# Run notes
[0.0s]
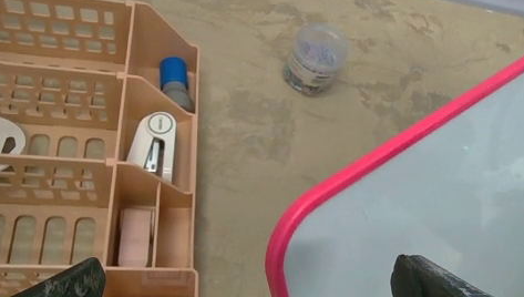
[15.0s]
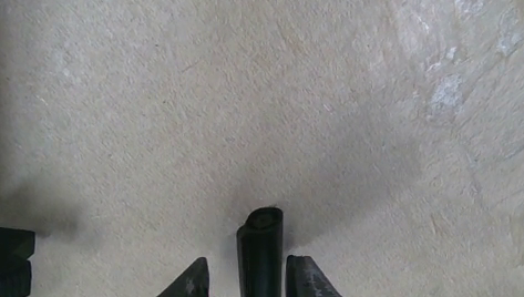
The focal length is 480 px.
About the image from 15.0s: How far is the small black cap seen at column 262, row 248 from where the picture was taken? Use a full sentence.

The z-distance from the camera to the small black cap seen at column 262, row 248 is 15 centimeters.

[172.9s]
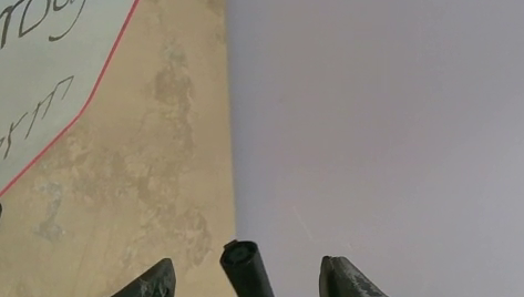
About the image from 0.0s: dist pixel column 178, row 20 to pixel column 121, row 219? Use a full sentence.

The distance from pixel column 178, row 20 to pixel column 121, row 219 is 26 centimeters.

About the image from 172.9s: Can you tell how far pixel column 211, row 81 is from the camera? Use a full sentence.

The z-distance from the camera to pixel column 211, row 81 is 72 centimeters.

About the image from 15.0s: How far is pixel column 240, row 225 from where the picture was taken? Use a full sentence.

From where the picture was taken, pixel column 240, row 225 is about 15 centimeters away.

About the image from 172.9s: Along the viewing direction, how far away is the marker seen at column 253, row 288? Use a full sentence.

The camera is separated from the marker seen at column 253, row 288 by 14 centimeters.

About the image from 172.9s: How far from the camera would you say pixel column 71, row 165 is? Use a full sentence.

Pixel column 71, row 165 appears at a camera distance of 47 centimeters.

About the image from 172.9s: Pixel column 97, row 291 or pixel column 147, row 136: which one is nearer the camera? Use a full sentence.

Checking pixel column 97, row 291 against pixel column 147, row 136, the one with less depth is pixel column 97, row 291.

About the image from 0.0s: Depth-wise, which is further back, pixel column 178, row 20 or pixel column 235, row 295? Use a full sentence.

Between pixel column 235, row 295 and pixel column 178, row 20, the one that lies farther from the camera is pixel column 178, row 20.

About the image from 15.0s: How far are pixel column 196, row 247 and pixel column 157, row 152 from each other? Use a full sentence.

A straight line from pixel column 196, row 247 to pixel column 157, row 152 would be 4 centimeters long.

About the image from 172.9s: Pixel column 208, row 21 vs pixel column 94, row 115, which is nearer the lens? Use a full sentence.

Between pixel column 208, row 21 and pixel column 94, row 115, the one more in the foreground is pixel column 94, row 115.

